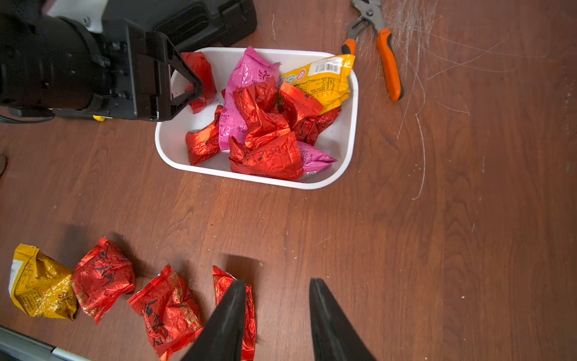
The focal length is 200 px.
Lining up the fingers on the white storage box located at (335, 142) means moving them 77 mm to the right and 2 mm up.
The distance from the fingertips to the pliers located at (365, 19) is 396 mm.
The straight-line distance between the gripper tips and the red tea bag located at (103, 277) is 287 mm.
In the gripper's forward direction, the gap from the tips to the yellow bag located at (41, 290) measures 102 mm.
The fingertips would draw even with the white storage box located at (335, 142) after a forward move of 215 mm.
